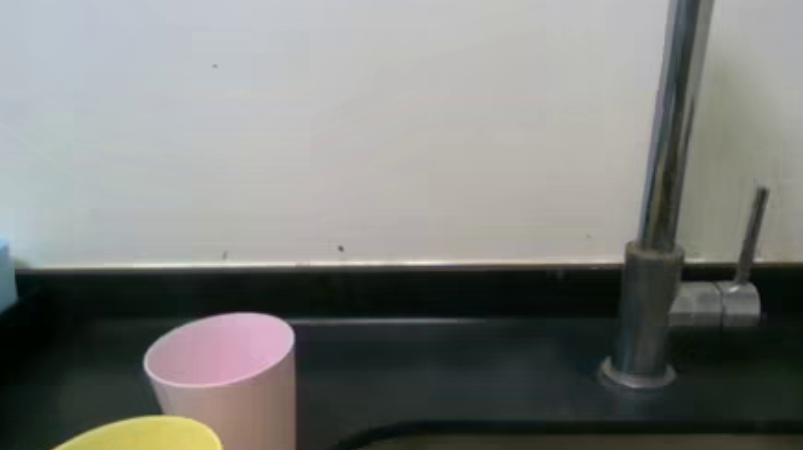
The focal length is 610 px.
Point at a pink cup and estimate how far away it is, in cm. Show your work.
Position in the image: (196, 366)
Edge pixels: (161, 406), (294, 406)
Size in the image = 294 - 161 = 133 px
True size ≈ 6.5 cm
Depth = focal length * true size / size in the image = 610 * 6.5 / 133 = 29.8 cm
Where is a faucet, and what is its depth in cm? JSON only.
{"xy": [663, 303], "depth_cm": 37.8}
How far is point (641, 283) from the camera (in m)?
0.376
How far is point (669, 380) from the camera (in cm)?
40.8
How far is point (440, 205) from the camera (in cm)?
47.2
